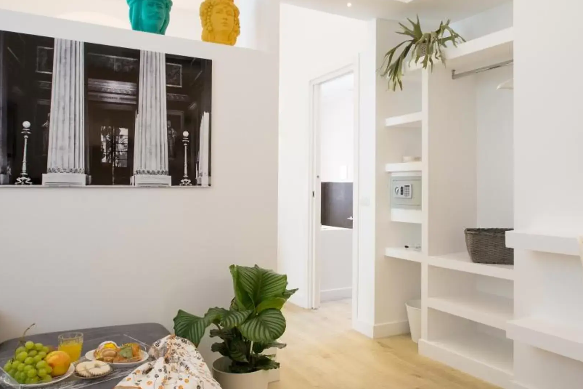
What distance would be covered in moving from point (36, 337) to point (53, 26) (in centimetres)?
152

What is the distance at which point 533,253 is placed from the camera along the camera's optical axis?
2.65m

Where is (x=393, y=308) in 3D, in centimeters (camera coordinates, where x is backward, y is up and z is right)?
(-391, -91, 82)

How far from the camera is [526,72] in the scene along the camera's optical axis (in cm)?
267

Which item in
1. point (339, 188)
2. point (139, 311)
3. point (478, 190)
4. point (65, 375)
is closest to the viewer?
point (65, 375)

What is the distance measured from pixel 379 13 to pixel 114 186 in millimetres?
2335

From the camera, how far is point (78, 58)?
2620 millimetres

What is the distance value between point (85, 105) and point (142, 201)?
577mm

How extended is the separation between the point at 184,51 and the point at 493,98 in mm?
2117

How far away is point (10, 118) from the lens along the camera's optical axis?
8.15ft

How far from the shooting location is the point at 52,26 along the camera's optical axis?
2574 mm

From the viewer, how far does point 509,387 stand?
9.06ft

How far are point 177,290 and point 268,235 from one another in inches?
24.7

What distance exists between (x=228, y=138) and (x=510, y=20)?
2082 millimetres

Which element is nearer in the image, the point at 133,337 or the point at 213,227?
the point at 133,337

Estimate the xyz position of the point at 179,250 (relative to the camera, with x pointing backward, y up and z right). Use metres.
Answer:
(-2.87, -0.32, -0.63)

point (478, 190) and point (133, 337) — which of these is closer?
point (133, 337)

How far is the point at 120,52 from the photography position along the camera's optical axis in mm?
2717

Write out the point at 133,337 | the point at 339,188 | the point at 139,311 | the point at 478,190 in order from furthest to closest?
the point at 339,188, the point at 478,190, the point at 139,311, the point at 133,337

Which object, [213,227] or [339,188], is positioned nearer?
[213,227]

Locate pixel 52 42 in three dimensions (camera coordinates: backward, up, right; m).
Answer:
(-2.57, 0.77, -1.21)

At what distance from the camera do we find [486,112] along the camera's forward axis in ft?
11.4

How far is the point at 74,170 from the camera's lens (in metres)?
2.61
